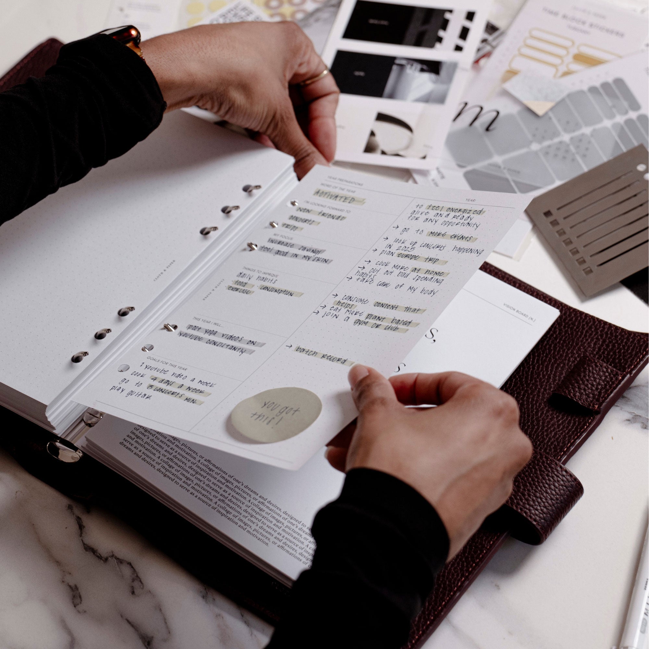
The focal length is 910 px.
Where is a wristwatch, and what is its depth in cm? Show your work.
Position in the image: (126, 37)
Opposite edges: (104, 29), (143, 55)
Apparent size = √((143 - 104)² + (55 - 29)²) = 47 px
Real size ≈ 2.9 cm
Depth = focal length · real size / apparent size = 910 · 2.9 / 47 = 56.1 cm
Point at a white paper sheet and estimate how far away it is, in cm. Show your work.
Position in the image: (298, 494)
Opposite edges: (177, 507), (554, 309)
Apparent size = √((554 - 177)² + (507 - 309)²) = 426 px
Real size ≈ 23.9 cm
Depth = focal length · real size / apparent size = 910 · 23.9 / 426 = 51.1 cm
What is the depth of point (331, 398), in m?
0.47
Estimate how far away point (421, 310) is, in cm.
48.4
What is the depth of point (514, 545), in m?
0.52
